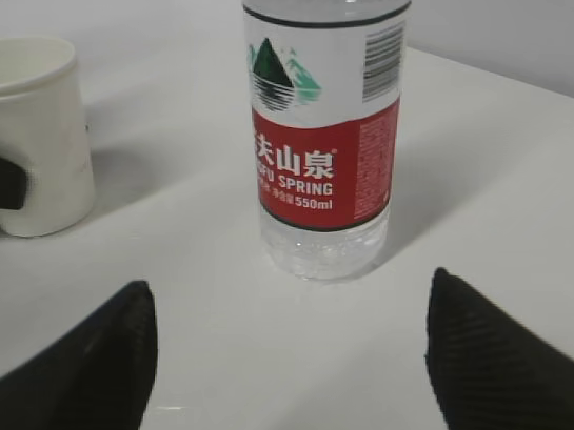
Q: Say which is nearer to the lens: pixel x=154, y=212 or pixel x=323, y=241.
A: That would be pixel x=323, y=241.
Q: Hey, which is nearer the camera, the bottle at x=325, y=118 or pixel x=162, y=295?
A: The bottle at x=325, y=118 is nearer the lens.
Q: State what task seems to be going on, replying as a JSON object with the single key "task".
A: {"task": "possibly approaching an object on the table to grasp it"}
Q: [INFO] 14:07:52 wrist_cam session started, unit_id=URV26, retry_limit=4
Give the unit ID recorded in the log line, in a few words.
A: The unit ID is URV26.
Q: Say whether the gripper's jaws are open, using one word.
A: Yes
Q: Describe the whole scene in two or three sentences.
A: A clear plastic bottle with a red and white label stands on a plain, pale surface. A white, cup-like object is partly visible at the left edge. Two dark, blurry gripper fingers reach in from the bottom of the view.
Q: Estimate the depth separation of pixel x=565, y=35 relative to pixel x=2, y=150. Report lengths in cm.
A: Pixel x=565, y=35 sits 13.2 cm further back.
Q: I'd like to know the distance between pixel x=522, y=272 and the bottle at x=325, y=118. Report lengths in cm.
A: Looks like 12.6 cm.
